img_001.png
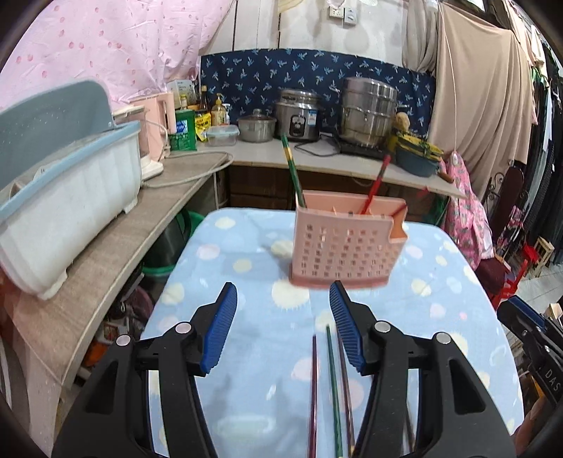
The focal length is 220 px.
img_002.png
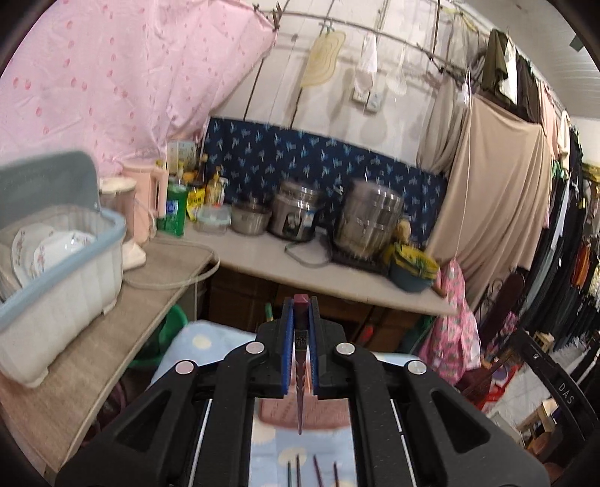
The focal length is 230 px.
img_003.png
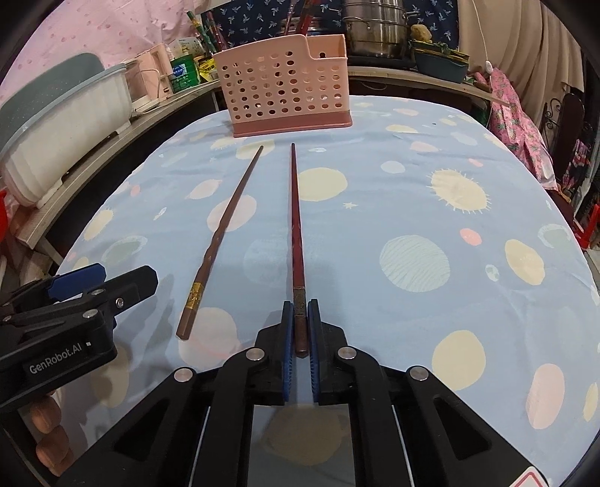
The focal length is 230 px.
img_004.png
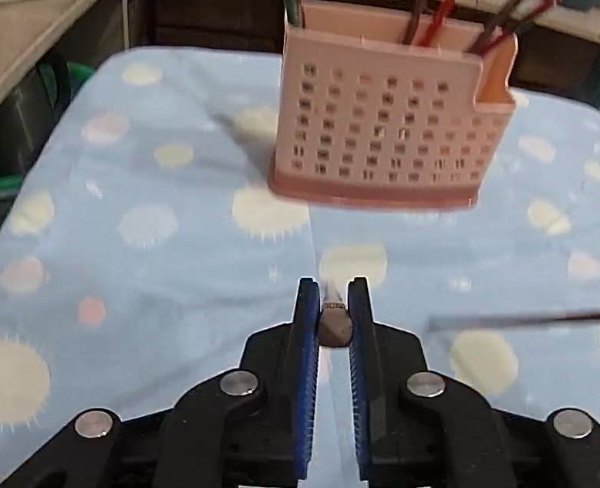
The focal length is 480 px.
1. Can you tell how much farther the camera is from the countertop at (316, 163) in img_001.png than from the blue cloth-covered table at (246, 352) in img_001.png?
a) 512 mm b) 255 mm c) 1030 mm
a)
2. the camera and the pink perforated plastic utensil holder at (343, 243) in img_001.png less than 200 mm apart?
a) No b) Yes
a)
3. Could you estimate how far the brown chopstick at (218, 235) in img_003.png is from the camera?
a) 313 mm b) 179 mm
b)
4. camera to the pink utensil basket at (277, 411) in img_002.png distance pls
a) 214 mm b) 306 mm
b)
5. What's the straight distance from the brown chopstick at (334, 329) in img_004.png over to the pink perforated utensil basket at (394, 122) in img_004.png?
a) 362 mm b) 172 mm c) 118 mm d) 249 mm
d)
